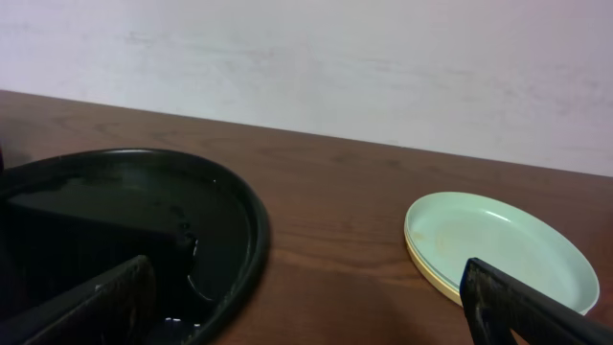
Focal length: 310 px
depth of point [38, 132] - 20.5 inches
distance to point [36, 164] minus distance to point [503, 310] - 12.9 inches
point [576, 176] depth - 21.9 inches
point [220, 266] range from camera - 12.2 inches
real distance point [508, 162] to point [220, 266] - 21.8 inches
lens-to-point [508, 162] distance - 22.9 inches
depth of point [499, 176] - 20.9 inches
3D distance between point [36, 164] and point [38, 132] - 6.5 inches
